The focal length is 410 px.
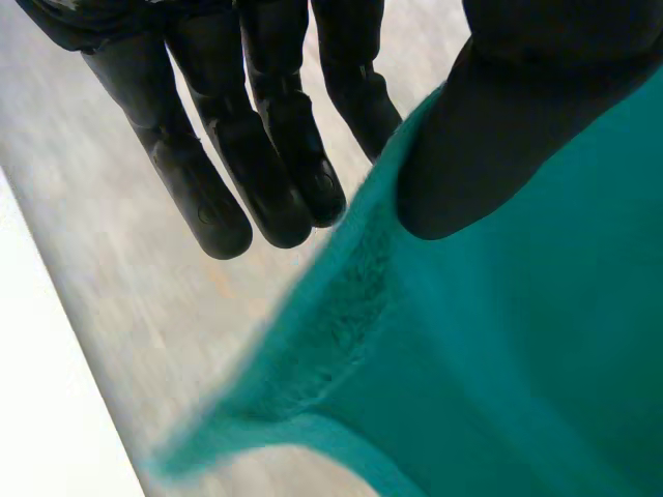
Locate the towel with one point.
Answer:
(517, 361)

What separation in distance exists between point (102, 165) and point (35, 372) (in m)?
0.343

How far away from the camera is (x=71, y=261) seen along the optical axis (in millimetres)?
661

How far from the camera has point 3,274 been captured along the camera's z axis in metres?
0.597

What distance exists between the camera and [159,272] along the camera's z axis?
0.618 metres

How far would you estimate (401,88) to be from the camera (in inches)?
26.45

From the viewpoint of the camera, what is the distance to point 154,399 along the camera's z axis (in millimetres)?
586

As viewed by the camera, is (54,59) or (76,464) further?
(54,59)

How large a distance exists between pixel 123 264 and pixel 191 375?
21.4cm

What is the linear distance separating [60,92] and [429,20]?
668mm

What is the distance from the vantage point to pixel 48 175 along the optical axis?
70.4cm

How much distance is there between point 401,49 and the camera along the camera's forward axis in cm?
68.6

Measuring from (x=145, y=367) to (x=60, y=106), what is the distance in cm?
50.2

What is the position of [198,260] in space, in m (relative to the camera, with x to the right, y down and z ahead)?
(-0.203, 0.013, 0.614)

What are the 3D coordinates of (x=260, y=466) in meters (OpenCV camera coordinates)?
(-0.094, 0.281, 0.529)

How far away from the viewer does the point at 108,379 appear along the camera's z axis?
1.979ft
